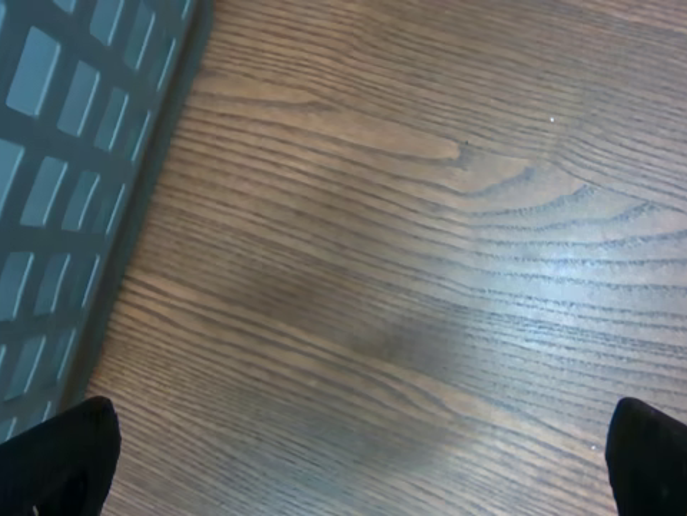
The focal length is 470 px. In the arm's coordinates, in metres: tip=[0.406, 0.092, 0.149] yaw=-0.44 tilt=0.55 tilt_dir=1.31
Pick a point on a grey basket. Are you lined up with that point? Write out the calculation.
Grey basket: pixel (43, 83)
Where the gripper would land: (384, 345)
Offset right in the image ≈ -0.104 m
Offset up in the image ≈ 0.091 m
Image right, in the arm's axes = (cos(yaw), sin(yaw)) = (cos(-0.44), sin(-0.44)) = (0.905, -0.426)
Image up, in the arm's axes = (-sin(yaw), cos(yaw)) = (0.426, 0.905)
Move = offset right * image right + offset up * image up = -0.104 * (0.905, -0.426) + 0.091 * (0.426, 0.905) = (-0.055, 0.127) m
New position = tip + move = (0.406, 0.092) + (-0.055, 0.127) = (0.351, 0.219) m
Length of the move = sqrt((-0.055)^2 + 0.127^2) = 0.138 m
Lined up (within 0.02 m)? 0.138 >= 0.02, so no
